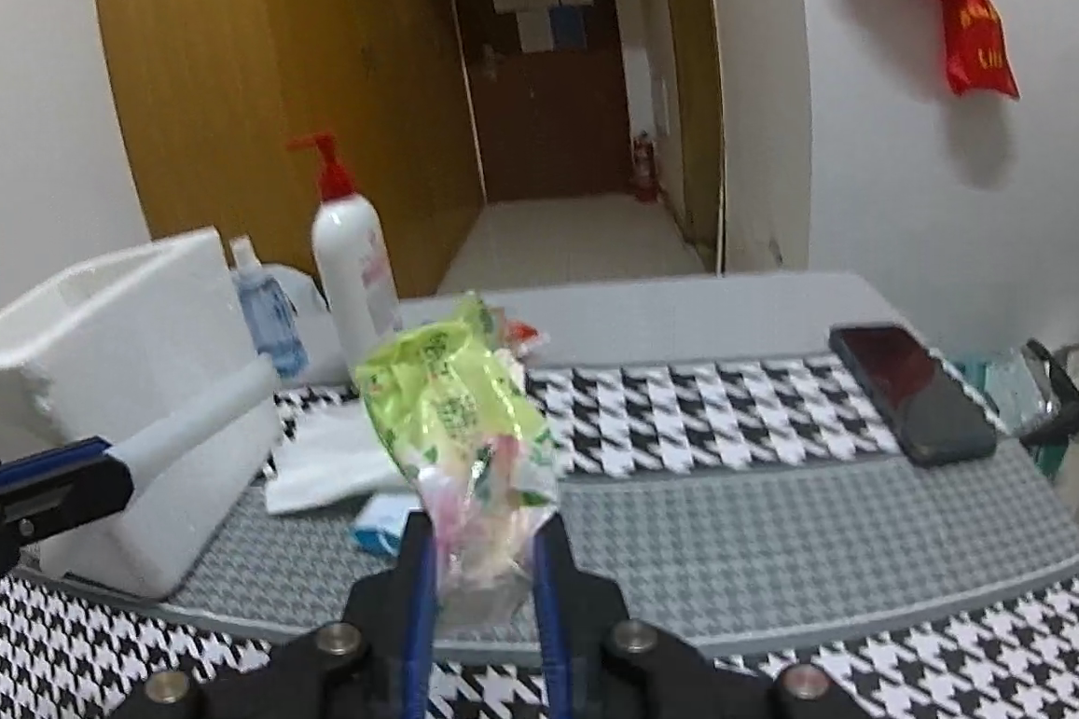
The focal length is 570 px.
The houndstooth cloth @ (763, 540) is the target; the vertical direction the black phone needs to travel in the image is down.
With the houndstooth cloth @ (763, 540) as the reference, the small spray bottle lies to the left in the picture.
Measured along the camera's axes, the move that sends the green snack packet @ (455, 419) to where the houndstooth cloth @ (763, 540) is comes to 14.6 centimetres right, 7.1 centimetres down and 12.6 centimetres forward.
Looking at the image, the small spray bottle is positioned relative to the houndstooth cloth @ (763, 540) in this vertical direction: up.
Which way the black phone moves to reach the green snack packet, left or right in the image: left.
